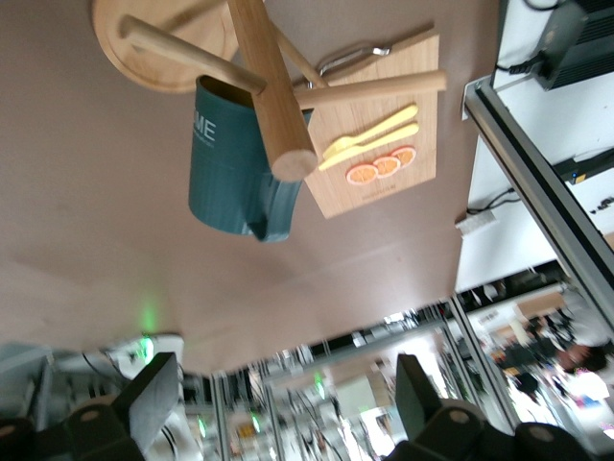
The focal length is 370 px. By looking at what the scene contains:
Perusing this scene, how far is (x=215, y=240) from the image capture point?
772 millimetres

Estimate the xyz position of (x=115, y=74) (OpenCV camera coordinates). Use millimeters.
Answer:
(-221, -182, 420)

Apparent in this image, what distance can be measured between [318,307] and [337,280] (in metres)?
0.220

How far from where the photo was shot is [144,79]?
1.401 feet

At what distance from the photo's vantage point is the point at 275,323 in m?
1.347

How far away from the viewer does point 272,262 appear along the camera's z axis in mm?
927

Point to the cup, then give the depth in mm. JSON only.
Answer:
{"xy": [225, 173], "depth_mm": 239}

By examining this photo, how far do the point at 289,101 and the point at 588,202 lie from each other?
1279 millimetres

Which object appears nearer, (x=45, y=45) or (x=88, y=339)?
(x=45, y=45)

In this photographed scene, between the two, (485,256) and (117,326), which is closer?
(117,326)

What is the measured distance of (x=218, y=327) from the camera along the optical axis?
1.218 meters

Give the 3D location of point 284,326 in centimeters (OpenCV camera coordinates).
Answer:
(-9.6, 34.3, 139.8)

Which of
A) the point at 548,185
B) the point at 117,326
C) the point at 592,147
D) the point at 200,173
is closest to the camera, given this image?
the point at 200,173

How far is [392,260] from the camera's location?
3.683ft

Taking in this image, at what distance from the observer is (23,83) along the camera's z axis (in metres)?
0.402

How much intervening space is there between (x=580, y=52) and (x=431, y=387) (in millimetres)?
595

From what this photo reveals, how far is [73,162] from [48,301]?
0.456 m

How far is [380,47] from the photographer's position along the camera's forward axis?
1.564ft
